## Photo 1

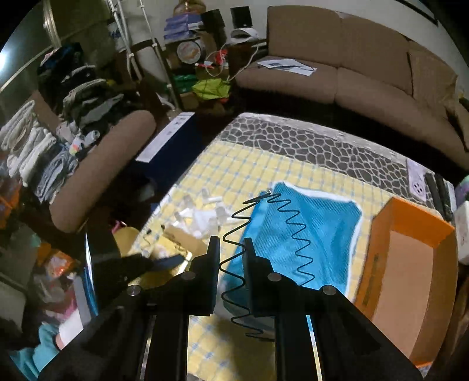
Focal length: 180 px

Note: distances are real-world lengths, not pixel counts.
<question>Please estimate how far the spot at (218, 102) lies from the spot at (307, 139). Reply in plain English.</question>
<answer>Taking depth into account, the spot at (218, 102) and the spot at (307, 139) are 986 millimeters apart.</answer>
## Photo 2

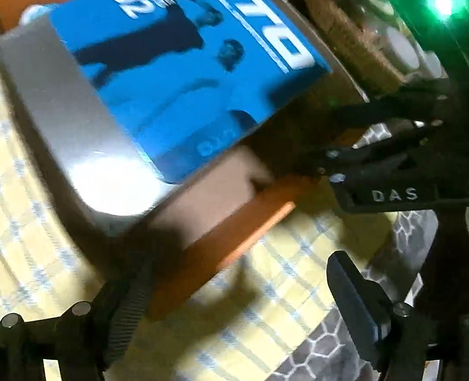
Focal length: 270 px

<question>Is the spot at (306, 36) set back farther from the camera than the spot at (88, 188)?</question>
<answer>yep</answer>
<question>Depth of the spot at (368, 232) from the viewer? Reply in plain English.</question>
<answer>Measured from the camera, the spot at (368, 232) is 300 millimeters away.</answer>
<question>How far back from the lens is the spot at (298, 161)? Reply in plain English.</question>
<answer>The photo places the spot at (298, 161) at a depth of 181 millimeters.</answer>
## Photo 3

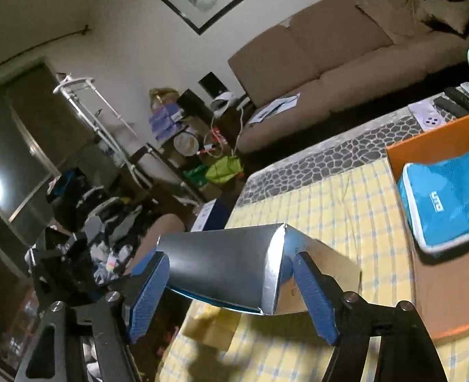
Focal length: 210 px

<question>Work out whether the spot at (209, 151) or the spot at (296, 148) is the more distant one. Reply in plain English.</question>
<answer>Of the two, the spot at (209, 151) and the spot at (296, 148), the farther is the spot at (209, 151).</answer>
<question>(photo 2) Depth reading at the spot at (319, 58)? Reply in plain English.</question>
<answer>The depth of the spot at (319, 58) is 219 millimeters.</answer>
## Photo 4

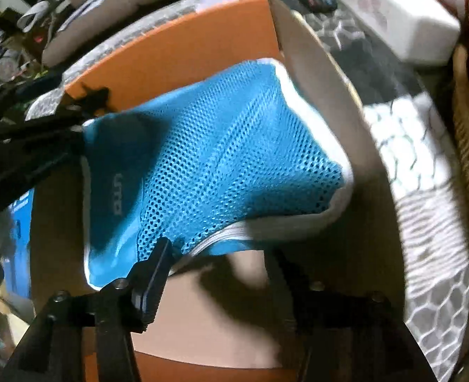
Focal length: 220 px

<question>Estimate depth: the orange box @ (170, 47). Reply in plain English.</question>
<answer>In camera coordinates, the orange box @ (170, 47) has a depth of 162 millimeters.</answer>
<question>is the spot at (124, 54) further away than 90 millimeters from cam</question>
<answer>yep</answer>
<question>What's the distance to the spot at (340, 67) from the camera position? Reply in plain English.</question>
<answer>The scene depth at the spot at (340, 67) is 187 millimeters.</answer>
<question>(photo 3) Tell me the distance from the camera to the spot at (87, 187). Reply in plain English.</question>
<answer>The spot at (87, 187) sits 1030 millimeters from the camera.</answer>
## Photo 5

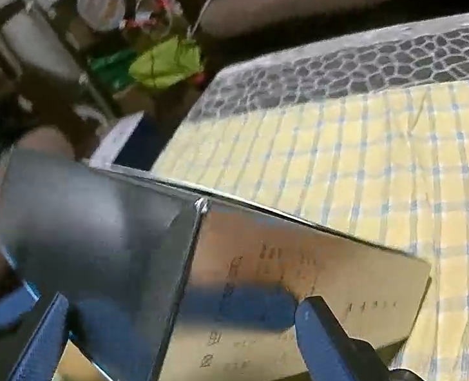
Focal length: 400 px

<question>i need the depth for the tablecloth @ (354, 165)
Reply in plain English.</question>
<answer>From the lens, the tablecloth @ (354, 165) is about 395 millimeters away.</answer>
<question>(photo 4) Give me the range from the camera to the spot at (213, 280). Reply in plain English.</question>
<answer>The scene depth at the spot at (213, 280) is 170 millimeters.</answer>
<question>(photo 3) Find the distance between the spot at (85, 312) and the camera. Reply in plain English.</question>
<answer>Seen from the camera, the spot at (85, 312) lies at a depth of 60 millimeters.</answer>
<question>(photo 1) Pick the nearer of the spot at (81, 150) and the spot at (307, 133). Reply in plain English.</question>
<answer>Between the spot at (307, 133) and the spot at (81, 150), the nearer to the camera turns out to be the spot at (307, 133).</answer>
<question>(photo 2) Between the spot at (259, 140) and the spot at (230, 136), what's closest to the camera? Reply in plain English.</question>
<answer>Depth-wise, of the spot at (259, 140) and the spot at (230, 136), the nearer is the spot at (230, 136).</answer>
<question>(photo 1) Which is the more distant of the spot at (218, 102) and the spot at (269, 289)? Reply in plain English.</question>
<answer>Of the spot at (218, 102) and the spot at (269, 289), the more remote from the camera is the spot at (218, 102).</answer>
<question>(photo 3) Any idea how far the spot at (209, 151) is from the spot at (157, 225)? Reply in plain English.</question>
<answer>Measured in 3D, the distance from the spot at (209, 151) to the spot at (157, 225) is 700 millimeters.</answer>
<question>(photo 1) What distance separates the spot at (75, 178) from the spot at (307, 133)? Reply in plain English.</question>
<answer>Between the spot at (75, 178) and the spot at (307, 133), the distance is 901 millimeters.</answer>
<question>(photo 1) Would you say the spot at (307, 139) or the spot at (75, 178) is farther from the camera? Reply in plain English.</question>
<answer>Of the spot at (307, 139) and the spot at (75, 178), the more distant from the viewpoint is the spot at (75, 178).</answer>
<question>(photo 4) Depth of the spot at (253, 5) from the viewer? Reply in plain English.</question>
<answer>Measured from the camera, the spot at (253, 5) is 129 millimeters away.</answer>
